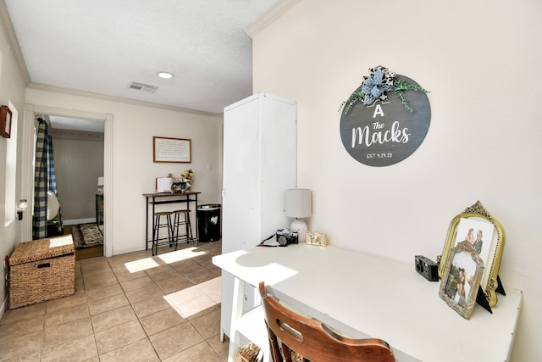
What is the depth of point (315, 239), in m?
1.610
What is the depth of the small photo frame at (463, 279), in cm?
82.1
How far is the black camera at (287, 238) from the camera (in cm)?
160.9
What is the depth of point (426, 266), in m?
1.053
